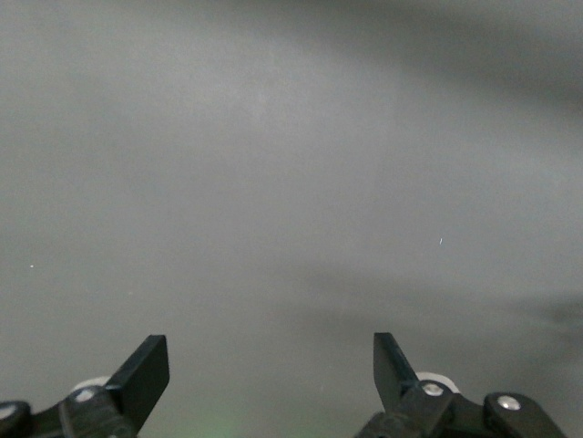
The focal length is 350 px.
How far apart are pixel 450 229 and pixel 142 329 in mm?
574

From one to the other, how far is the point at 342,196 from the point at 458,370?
1.227 feet

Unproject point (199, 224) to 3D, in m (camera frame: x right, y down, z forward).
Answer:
(-0.164, 0.002, 0.609)

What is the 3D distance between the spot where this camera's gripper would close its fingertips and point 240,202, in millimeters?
453

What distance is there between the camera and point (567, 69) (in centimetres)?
53.8

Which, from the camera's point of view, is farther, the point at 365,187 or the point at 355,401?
the point at 355,401

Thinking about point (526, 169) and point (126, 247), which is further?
point (126, 247)

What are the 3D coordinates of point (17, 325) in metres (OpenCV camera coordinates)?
(-0.521, 0.192, 0.659)

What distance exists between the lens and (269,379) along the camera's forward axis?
647 mm

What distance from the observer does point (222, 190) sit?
598 millimetres

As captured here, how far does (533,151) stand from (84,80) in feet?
2.435

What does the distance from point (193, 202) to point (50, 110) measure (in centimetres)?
28.6

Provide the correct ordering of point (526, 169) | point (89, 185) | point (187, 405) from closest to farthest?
point (526, 169), point (89, 185), point (187, 405)

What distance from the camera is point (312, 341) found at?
631mm

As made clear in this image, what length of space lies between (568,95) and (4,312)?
1.043m

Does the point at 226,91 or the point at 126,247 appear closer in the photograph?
the point at 226,91

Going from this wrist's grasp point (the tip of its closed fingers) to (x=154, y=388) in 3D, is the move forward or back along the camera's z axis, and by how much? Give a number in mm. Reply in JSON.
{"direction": "back", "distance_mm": 27}

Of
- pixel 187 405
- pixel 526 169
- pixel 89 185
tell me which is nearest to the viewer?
pixel 526 169

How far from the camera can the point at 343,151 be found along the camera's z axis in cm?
57.6

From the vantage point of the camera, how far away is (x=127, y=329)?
25.51 inches

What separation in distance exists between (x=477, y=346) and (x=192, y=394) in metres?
0.527

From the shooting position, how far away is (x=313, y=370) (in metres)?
0.640

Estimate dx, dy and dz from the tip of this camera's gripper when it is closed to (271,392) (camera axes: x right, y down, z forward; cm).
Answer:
(-3.3, 25.2, 48.7)

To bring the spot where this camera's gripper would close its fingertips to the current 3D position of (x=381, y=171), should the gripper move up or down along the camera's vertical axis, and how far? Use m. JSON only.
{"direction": "up", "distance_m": 0.147}

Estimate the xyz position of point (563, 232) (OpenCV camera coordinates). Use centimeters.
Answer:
(44.4, 1.5, 57.7)

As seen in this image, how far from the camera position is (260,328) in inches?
24.92

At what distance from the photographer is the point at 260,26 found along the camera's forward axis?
55.4cm
